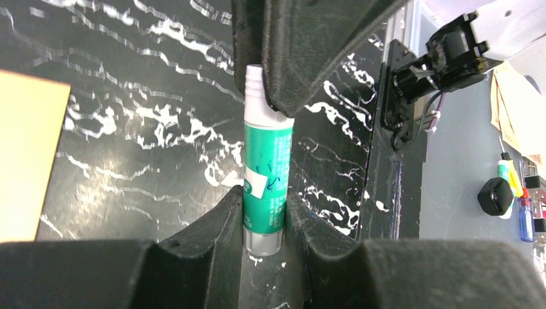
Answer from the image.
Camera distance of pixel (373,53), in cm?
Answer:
48.9cm
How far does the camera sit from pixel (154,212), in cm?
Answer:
25.5cm
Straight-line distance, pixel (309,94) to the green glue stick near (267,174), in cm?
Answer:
3.6cm
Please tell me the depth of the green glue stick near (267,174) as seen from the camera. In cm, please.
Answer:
11.2cm
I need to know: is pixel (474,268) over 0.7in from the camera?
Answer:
Yes
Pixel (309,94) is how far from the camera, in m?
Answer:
0.095m
